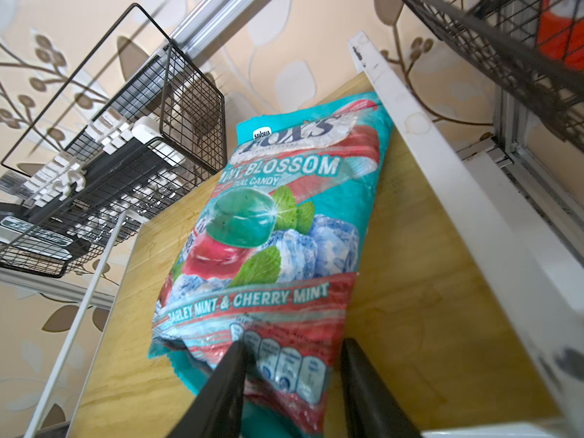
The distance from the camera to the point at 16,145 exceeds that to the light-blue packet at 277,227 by 29.8 cm.
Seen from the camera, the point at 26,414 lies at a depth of 65.7 cm.
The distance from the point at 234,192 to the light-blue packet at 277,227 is 4.0 cm.
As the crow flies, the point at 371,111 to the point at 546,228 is 39.4 cm.
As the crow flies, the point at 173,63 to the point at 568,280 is 55.7 cm.
